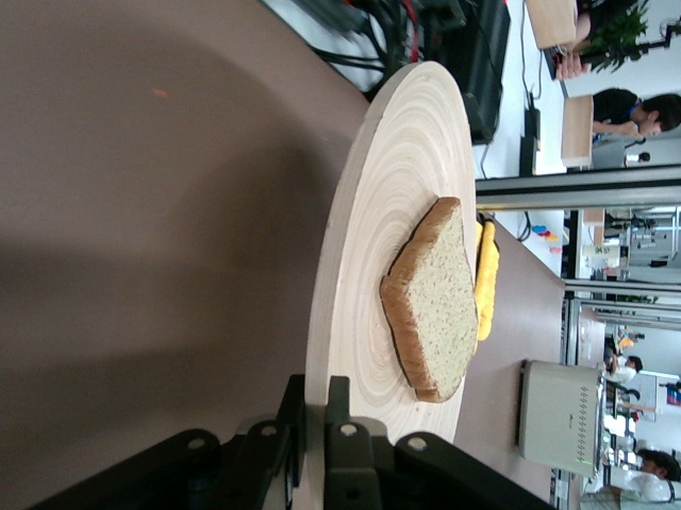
Camera distance of the spot at (520, 66)?

The camera is 992 mm from the spot at (520, 66).

Is the spot at (431, 245) nearer to the camera than the spot at (324, 272), or the other way round?

The spot at (324, 272) is closer to the camera.

distance camera the spot at (245, 108)

292 mm from the camera.

